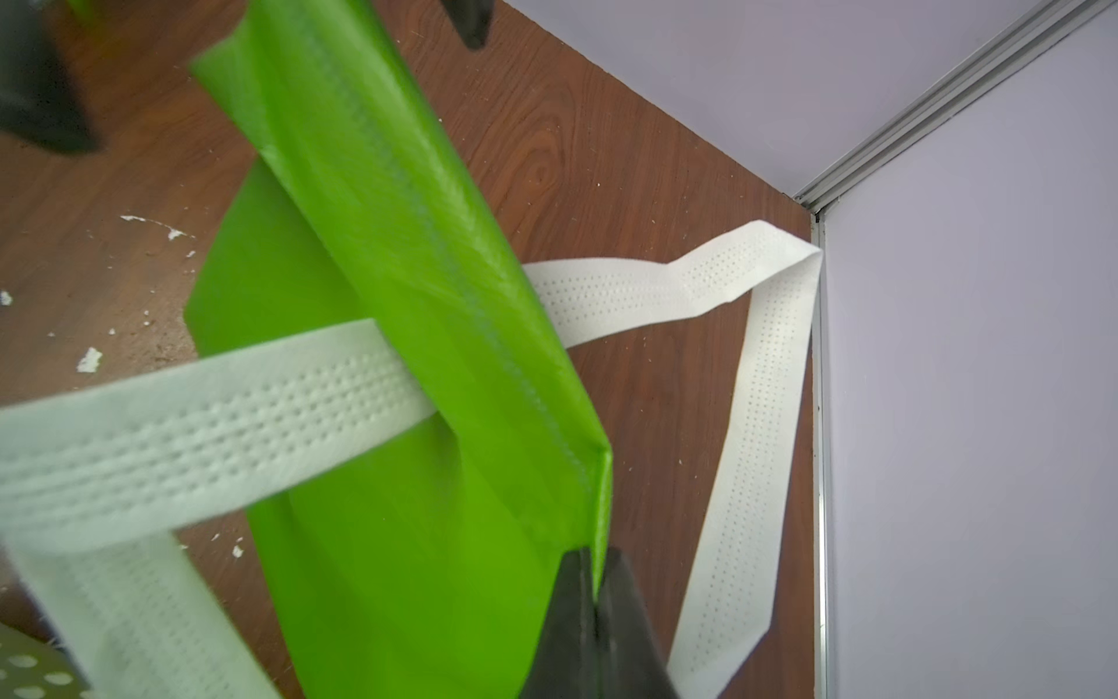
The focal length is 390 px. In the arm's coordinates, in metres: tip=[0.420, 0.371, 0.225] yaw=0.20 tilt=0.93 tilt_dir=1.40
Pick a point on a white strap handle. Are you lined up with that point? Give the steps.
White strap handle: at (126, 459)
Going straight down, the gripper lands at: (574, 574)
Gap right in the picture ≈ -0.081 m
Gap up in the picture ≈ 0.018 m
Picture right, in the arm's axes = (cos(yaw), sin(yaw)) = (cos(0.20), sin(0.20)) = (0.980, 0.199)
Picture up, in the arm's axes = (-sin(yaw), cos(yaw)) = (-0.199, 0.980)
Move = gap right × picture right + gap up × picture up = -0.081 × (0.980, 0.199) + 0.018 × (-0.199, 0.980) = (-0.083, 0.002) m
Target = tip + move = (0.420, 0.371) + (-0.083, 0.002) = (0.337, 0.373) m
Distance to move = √((-0.083)² + 0.002²) = 0.083 m
Lined up (within 0.02 m)? 0.083 ≥ 0.02, so no
